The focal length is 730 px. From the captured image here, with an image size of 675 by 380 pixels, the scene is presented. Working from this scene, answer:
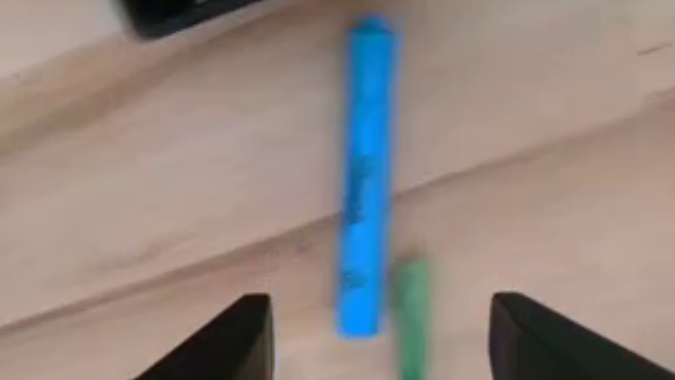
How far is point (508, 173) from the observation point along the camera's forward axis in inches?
10.98

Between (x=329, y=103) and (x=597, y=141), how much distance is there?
0.102 metres

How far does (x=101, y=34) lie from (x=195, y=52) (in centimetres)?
3.5

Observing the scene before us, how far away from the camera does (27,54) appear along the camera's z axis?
264 mm

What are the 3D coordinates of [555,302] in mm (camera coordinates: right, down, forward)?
(89, 46, 296)

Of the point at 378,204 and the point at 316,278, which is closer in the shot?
the point at 378,204

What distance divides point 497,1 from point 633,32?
2.00 inches

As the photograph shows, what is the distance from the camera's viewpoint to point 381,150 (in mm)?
261

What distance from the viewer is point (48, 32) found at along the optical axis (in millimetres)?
262

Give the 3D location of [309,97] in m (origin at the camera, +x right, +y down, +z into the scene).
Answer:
(-0.011, -0.034, 0.270)

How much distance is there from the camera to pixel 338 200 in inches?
11.10

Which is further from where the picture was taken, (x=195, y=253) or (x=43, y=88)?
(x=195, y=253)

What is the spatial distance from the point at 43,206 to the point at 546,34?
202 mm

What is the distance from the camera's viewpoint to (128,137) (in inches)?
10.79

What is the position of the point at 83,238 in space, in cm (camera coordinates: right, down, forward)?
(-10.2, 1.9, 28.7)

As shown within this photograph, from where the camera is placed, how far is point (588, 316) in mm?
298

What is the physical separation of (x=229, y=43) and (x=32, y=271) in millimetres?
125

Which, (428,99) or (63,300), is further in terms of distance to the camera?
(63,300)

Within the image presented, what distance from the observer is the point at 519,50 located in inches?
10.41

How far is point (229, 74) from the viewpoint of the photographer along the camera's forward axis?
267 mm

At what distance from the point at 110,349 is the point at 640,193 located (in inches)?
8.84
